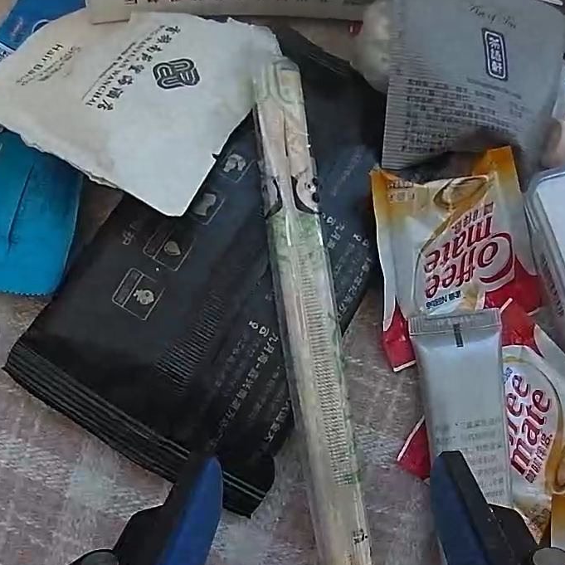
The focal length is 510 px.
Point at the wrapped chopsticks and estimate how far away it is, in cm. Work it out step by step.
Position in the image: (313, 340)
Edge pixels: (291, 394), (346, 386)
Size in the image = √((346 - 291)² + (394 - 386)²) = 56 px
Physical size ≈ 1.4 cm
Depth = focal length × physical size / size in the image = 510 × 1.4 / 56 = 12.8 cm
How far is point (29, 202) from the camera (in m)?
0.127
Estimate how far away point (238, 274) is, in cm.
13.2
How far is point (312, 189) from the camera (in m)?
0.132
